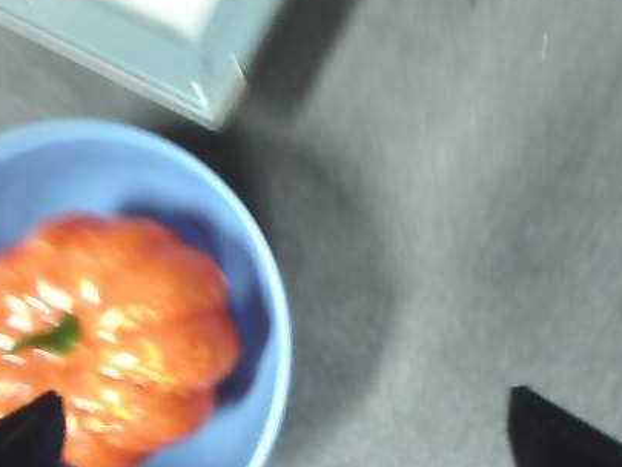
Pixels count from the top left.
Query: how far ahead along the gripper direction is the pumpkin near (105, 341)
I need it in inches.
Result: Approx. 2.8 inches.
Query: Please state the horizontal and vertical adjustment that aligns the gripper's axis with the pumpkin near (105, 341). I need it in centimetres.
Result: Move 5.2 centimetres left and 2.6 centimetres down.
